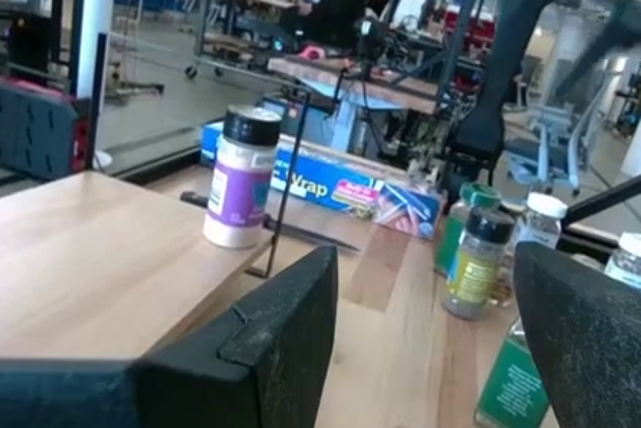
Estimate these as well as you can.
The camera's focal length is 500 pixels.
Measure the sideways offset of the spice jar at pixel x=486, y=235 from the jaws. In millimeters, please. right: 92 mm
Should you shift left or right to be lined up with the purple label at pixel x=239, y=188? left
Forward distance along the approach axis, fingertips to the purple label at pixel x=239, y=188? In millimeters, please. 268 mm
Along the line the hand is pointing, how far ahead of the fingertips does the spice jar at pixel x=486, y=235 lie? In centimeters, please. 32.2 cm
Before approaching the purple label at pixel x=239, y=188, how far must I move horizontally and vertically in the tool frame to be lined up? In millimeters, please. left: 119 mm / down: 84 mm
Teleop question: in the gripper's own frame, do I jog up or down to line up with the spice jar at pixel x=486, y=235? down
